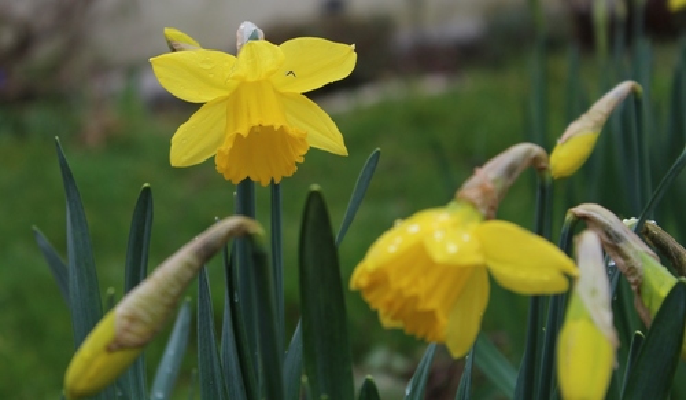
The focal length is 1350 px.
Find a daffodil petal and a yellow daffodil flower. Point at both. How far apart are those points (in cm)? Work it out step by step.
Daffodil petal: pixel (523, 259), depth ≈ 43.8 cm
Yellow daffodil flower: pixel (454, 272), depth ≈ 45.2 cm
Gap across the image ≈ 2.2 cm
Depth gap = 45.2 - 43.8 = 1.4 cm
Distance = √(gap across the image² + depth gap²) = √(2.2² + 1.4²) = 2.6 cm
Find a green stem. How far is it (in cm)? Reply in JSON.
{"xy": [277, 260], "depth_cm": 58.8}
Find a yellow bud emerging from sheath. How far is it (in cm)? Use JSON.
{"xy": [586, 132], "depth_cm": 53.9}
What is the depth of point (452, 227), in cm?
44.5
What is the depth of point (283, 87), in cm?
54.9
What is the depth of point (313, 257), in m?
0.481
